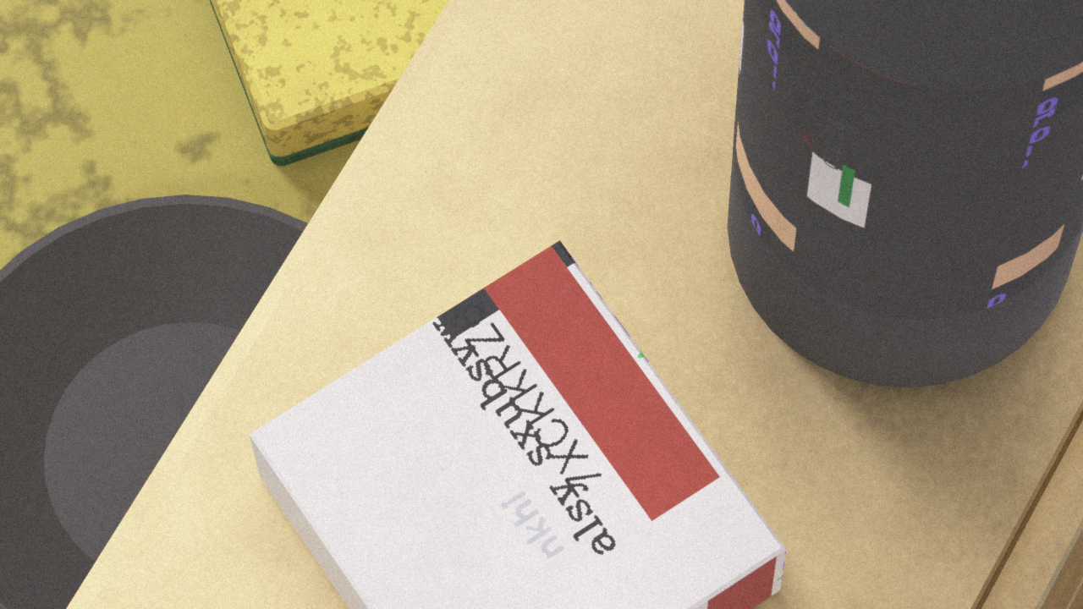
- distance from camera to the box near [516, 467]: 30.4 in
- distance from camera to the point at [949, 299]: 30.0 in
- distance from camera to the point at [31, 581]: 43.7 in
